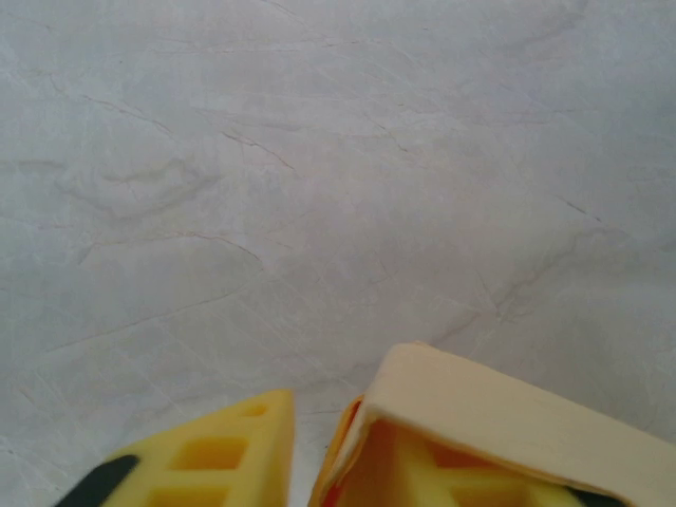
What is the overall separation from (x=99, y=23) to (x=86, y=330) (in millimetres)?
214

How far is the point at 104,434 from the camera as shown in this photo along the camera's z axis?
0.635 ft

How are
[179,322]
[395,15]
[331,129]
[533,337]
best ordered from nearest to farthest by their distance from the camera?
[533,337], [179,322], [331,129], [395,15]

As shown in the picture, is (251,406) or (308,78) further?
(308,78)

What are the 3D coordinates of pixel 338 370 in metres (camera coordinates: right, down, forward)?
(0.003, 0.053, 0.192)

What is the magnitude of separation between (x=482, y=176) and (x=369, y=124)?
69 millimetres

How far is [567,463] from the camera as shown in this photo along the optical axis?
2.39 inches

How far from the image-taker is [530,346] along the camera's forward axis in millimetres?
186

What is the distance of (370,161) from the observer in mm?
226

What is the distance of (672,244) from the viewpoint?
0.637 feet

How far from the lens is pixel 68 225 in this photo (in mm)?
233

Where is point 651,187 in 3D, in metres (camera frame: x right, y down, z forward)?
(0.159, -0.034, 0.204)

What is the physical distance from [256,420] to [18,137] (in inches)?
10.99

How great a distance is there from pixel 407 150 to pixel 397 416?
0.176 meters

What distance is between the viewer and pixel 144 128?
0.250 meters

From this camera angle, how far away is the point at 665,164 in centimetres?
20.7

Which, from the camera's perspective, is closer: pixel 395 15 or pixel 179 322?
pixel 179 322
